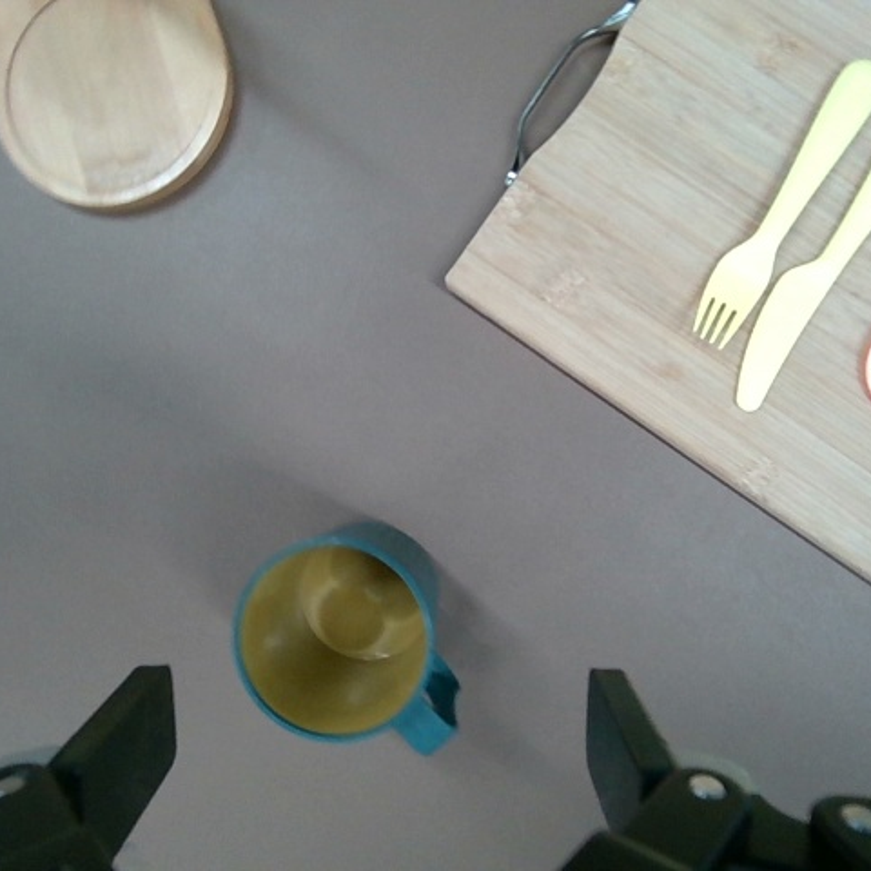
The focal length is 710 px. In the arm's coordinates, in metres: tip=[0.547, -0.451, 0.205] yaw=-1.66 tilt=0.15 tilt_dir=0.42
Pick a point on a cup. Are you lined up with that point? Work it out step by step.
Cup: at (336, 657)
Spot straight below the gripper: (434, 580)
Error right in the image ≈ -0.052 m
Error up in the image ≈ -0.041 m
Image right, in the arm's axes = (cos(yaw), sin(yaw)) = (cos(-1.66), sin(-1.66)) = (-0.089, -0.996)
Image up, in the arm's axes = (-sin(yaw), cos(yaw)) = (0.996, -0.089)
Move = error right · image right + error up · image up = -0.052 · (-0.089, -0.996) + (-0.041) · (0.996, -0.089) = (-0.036, 0.055) m
Target = tip + move = (0.547, -0.451) + (-0.036, 0.055) = (0.511, -0.396) m
Length of the move = √((-0.036)² + 0.055²) = 0.066 m
Lined up (within 0.02 m)? 0.066 ≥ 0.02, so no
